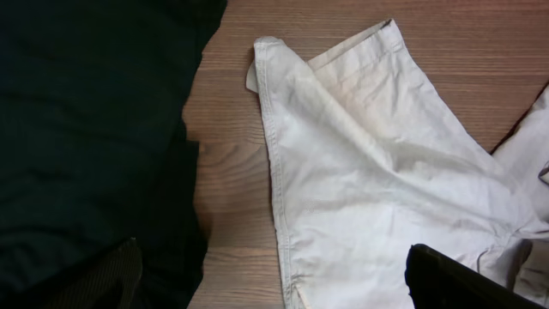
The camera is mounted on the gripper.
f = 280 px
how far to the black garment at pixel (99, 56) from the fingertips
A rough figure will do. Roughly 12 inches.
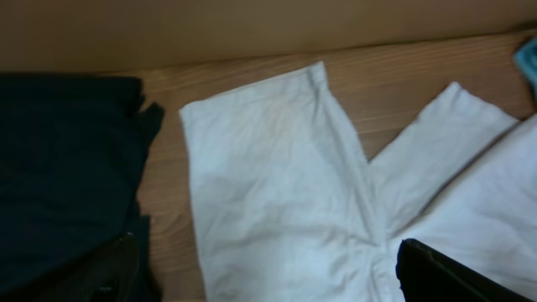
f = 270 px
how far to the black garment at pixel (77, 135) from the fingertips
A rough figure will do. Roughly 17 inches.
